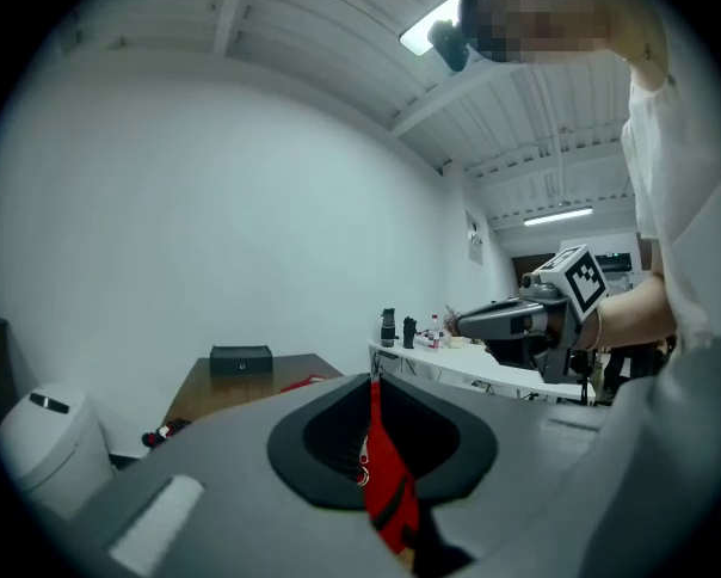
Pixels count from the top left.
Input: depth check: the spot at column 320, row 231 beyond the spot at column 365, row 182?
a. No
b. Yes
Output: a
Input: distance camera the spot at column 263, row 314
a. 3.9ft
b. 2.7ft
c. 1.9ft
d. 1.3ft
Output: b
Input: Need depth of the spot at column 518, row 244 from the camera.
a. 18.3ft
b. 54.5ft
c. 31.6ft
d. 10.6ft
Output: d
